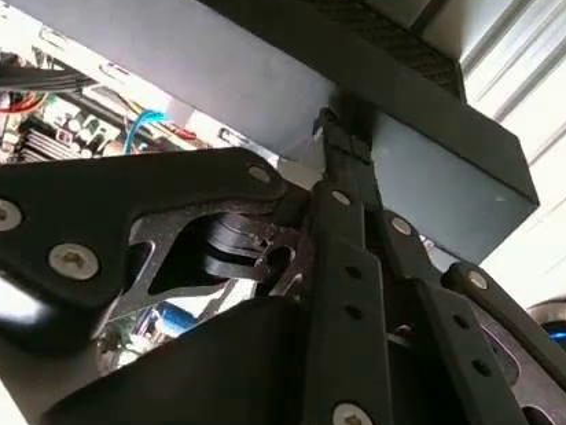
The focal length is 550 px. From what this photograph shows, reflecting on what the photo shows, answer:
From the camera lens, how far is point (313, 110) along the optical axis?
180 mm

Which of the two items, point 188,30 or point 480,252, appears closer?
point 188,30

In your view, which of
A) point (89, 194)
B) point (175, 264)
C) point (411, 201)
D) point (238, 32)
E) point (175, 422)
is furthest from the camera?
point (411, 201)

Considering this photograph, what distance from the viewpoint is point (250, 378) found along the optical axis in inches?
2.89

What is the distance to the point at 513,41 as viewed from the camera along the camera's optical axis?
0.316m

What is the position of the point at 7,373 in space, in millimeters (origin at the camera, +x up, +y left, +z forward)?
(-20, 35, 70)

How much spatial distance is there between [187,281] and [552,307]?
0.402 meters

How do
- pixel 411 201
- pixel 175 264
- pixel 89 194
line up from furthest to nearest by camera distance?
pixel 411 201 > pixel 175 264 > pixel 89 194

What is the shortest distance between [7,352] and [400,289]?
67 mm

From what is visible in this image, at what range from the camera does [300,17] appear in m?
0.187

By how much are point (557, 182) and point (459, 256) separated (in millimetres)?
210

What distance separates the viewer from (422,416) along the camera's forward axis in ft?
0.257

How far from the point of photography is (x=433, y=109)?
19.0 centimetres

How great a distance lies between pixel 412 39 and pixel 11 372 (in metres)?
0.300

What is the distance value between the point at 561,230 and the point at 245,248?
351 mm

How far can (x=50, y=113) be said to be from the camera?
39.2 cm

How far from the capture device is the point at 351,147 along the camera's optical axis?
154 mm

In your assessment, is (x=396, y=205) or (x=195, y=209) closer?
(x=195, y=209)

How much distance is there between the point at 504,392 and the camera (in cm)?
7.8

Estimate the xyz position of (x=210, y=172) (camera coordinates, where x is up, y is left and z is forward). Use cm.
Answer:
(0.8, 1.4, 10.5)

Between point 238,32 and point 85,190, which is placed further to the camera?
point 238,32

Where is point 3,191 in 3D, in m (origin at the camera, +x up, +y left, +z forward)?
(0.003, 0.039, 0.078)

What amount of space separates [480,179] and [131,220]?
0.135 m
